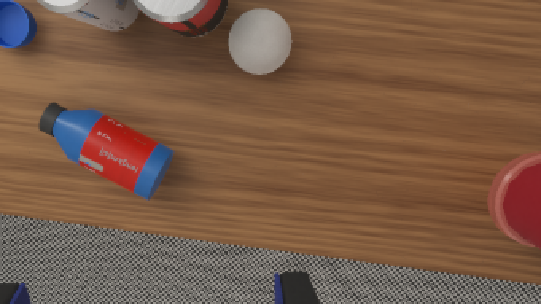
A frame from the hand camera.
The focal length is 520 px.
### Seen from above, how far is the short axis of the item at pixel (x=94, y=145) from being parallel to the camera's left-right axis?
63°

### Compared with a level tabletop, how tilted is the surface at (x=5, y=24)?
1°

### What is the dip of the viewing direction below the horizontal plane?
83°

